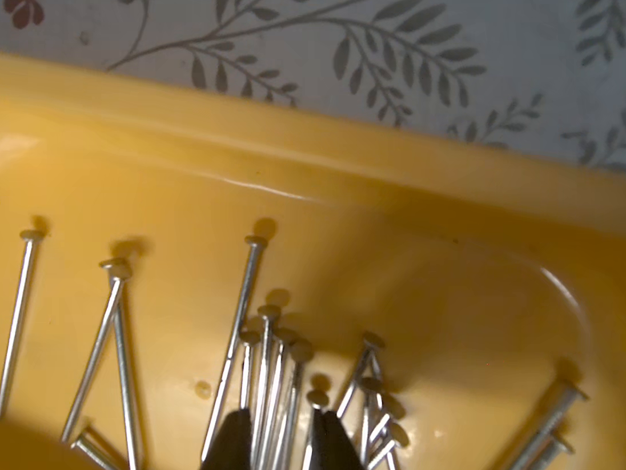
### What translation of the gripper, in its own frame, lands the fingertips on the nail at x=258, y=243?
0.9 centimeters left, then 3.0 centimeters up, then 3.4 centimeters forward.

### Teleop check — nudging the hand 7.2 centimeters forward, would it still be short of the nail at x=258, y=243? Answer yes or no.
No.

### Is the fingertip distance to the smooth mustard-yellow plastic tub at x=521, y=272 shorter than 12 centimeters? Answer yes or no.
Yes.

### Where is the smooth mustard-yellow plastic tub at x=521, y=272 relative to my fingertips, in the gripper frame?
6.0 centimeters right, then 3.0 centimeters up, then 2.0 centimeters forward.

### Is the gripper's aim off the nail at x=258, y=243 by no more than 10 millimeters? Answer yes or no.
No.

